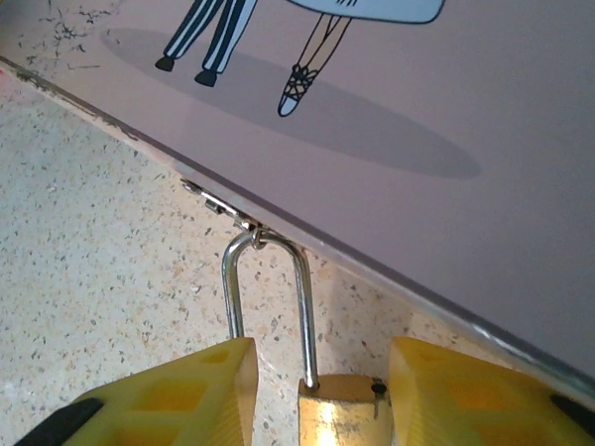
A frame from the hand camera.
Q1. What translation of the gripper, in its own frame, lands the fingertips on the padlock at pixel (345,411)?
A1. right 0.7 cm, down 2.8 cm, forward 0.6 cm

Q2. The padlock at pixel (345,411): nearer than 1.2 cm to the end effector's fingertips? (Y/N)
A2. N

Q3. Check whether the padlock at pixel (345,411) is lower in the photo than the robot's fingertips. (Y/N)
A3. Y

